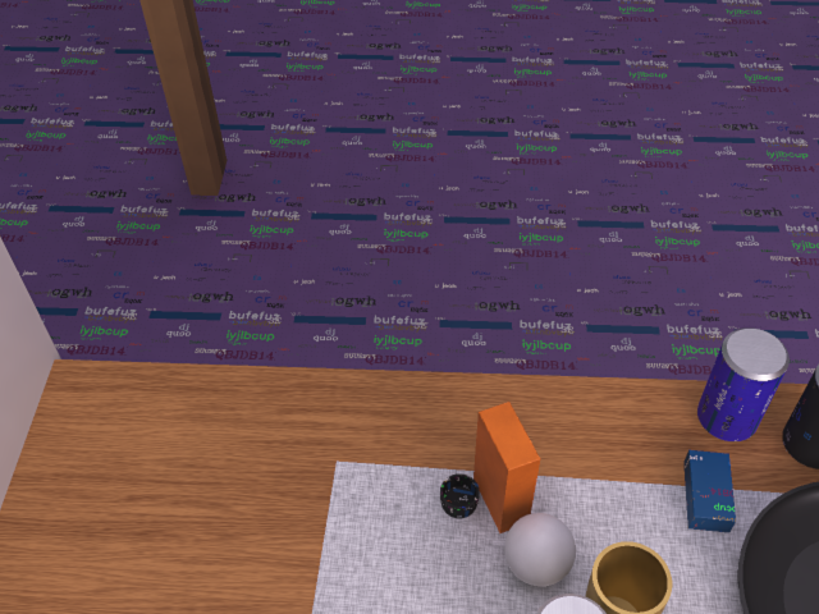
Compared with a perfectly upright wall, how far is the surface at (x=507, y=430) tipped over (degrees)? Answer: 90°
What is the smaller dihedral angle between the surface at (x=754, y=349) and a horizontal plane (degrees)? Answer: 0°
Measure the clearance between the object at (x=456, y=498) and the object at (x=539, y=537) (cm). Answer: 4.8 cm
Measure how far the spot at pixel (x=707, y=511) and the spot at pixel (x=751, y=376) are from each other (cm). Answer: 14.0 cm
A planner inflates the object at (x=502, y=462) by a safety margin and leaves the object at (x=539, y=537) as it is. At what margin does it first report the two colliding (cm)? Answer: 0.9 cm
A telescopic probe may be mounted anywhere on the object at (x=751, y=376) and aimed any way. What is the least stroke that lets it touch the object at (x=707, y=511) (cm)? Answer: 3.0 cm
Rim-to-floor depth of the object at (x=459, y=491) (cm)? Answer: 2.0 cm
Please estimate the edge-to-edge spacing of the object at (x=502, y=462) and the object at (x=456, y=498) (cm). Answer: 0.4 cm
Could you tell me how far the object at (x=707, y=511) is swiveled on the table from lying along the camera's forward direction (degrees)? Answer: 8°
